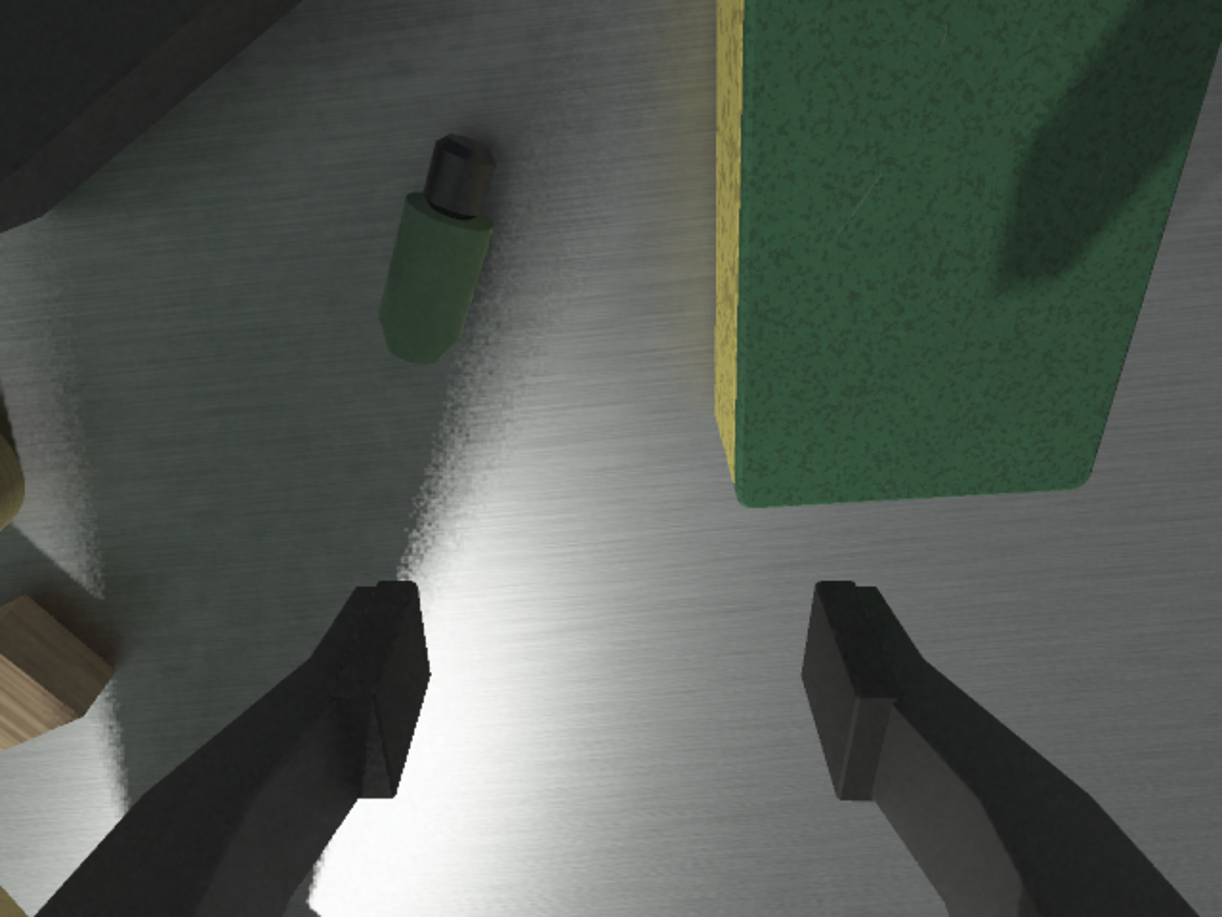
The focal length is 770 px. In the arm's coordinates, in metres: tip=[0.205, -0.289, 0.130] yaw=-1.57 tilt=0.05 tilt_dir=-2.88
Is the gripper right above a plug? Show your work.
Plug: pixel (438, 253)
Going straight down, the gripper lands at: (612, 435)
Offset right in the picture ≈ -0.034 m
Offset up in the picture ≈ 0.052 m
Picture right, in the arm's axes = (cos(yaw), sin(yaw)) = (cos(-1.57), sin(-1.57)) = (0.001, -1.000)
Picture up, in the arm's axes = (-sin(yaw), cos(yaw)) = (1.000, 0.001)
Move = offset right * picture right + offset up * picture up = -0.034 * (0.001, -1.000) + 0.052 * (1.000, 0.001) = (0.052, 0.034) m
New position = tip + move = (0.205, -0.289) + (0.052, 0.034) = (0.257, -0.255) m
Length of the move = sqrt(0.052^2 + 0.034^2) = 0.062 m
Lined up (within 0.02 m)? 0.062 >= 0.02, so no
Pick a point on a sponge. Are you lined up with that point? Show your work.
Sponge: pixel (938, 234)
Going straight down, the gripper lands at: (612, 435)
Offset right in the picture ≈ 0.056 m
Offset up in the picture ≈ 0.061 m
Picture right, in the arm's axes = (cos(yaw), sin(yaw)) = (cos(-1.57), sin(-1.57)) = (0.001, -1.000)
Picture up, in the arm's axes = (-sin(yaw), cos(yaw)) = (1.000, 0.001)
Move = offset right * picture right + offset up * picture up = 0.056 * (0.001, -1.000) + 0.061 * (1.000, 0.001) = (0.061, -0.056) m
New position = tip + move = (0.205, -0.289) + (0.061, -0.056) = (0.266, -0.345) m
Length of the move = sqrt(0.061^2 + (-0.056)^2) = 0.083 m
Lined up (within 0.02 m)? 0.083 >= 0.02, so no
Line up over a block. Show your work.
Block: pixel (42, 673)
Going straight down, the gripper lands at: (612, 435)
Offset right in the picture ≈ -0.160 m
Offset up in the picture ≈ -0.066 m
Picture right, in the arm's axes = (cos(yaw), sin(yaw)) = (cos(-1.57), sin(-1.57)) = (0.001, -1.000)
Picture up, in the arm's axes = (-sin(yaw), cos(yaw)) = (1.000, 0.001)
Move = offset right * picture right + offset up * picture up = -0.160 * (0.001, -1.000) + (-0.066) * (1.000, 0.001) = (-0.066, 0.160) m
New position = tip + move = (0.205, -0.289) + (-0.066, 0.160) = (0.139, -0.129) m
Length of the move = sqrt((-0.066)^2 + 0.160^2) = 0.173 m
Lined up before moving (within 0.02 m)? 0.173 >= 0.02, so no
